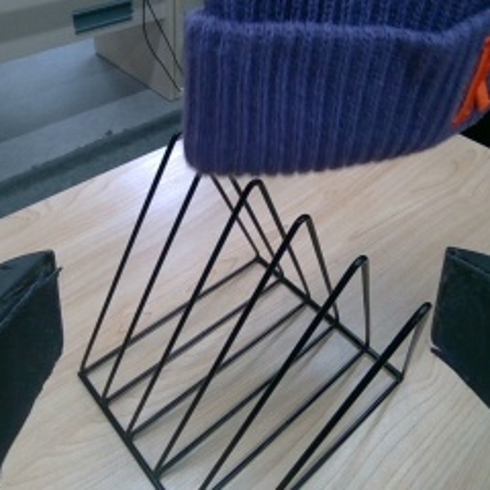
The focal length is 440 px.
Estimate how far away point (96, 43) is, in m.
1.985
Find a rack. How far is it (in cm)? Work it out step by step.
Position in the image: (233, 378)
Endpoints: (118, 268), (349, 436)
Size in the image = √((349 − 118)² + (436 − 268)²) = 286 px
Real size ≈ 23.4 cm
Depth = focal length × real size ÷ size in the image = 440 × 23.4 ÷ 286 = 36.0 cm
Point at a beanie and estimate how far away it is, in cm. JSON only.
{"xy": [313, 90], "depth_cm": 15.8}
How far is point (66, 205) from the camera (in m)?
0.465
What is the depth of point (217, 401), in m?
0.325
